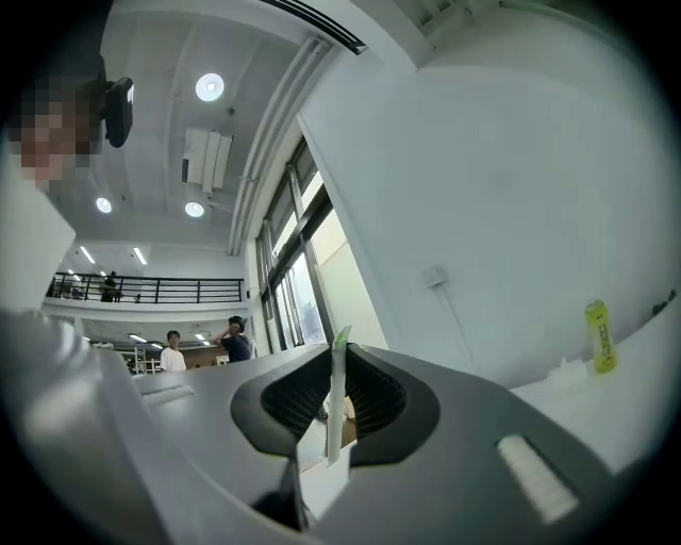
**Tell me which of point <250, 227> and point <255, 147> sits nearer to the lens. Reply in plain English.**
It looks like point <255, 147> is nearer.

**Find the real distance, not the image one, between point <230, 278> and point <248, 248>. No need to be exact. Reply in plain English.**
I'd say 1.3 m.

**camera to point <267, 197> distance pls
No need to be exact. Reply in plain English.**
It's roughly 3.5 m from the lens.

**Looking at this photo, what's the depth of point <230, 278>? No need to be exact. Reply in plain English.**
Roughly 4.6 m.

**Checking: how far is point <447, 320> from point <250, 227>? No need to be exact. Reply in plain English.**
I get 4.8 m.

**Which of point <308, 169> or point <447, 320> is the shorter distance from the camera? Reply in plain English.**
I'd say point <447, 320>.

